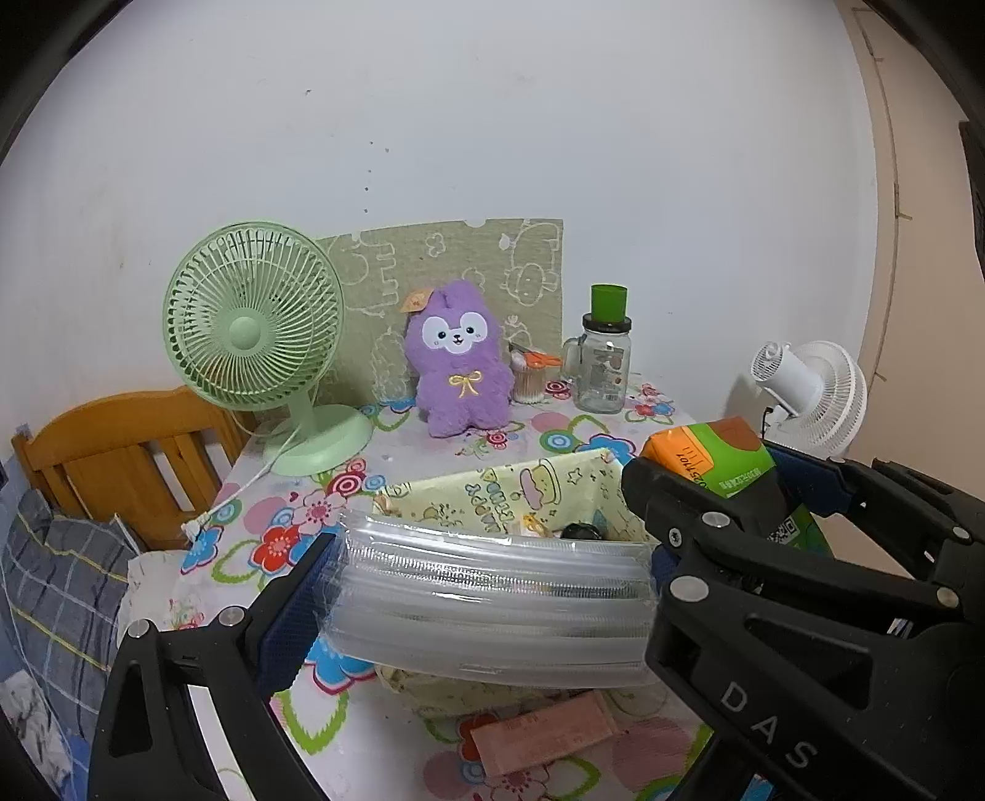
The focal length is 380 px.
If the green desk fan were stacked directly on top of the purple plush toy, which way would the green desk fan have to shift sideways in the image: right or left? Right
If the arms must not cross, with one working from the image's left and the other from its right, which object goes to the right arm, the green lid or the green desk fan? The green lid
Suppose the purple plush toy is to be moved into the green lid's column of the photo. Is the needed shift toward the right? Yes
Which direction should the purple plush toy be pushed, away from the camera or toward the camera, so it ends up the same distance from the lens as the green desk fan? Toward the camera
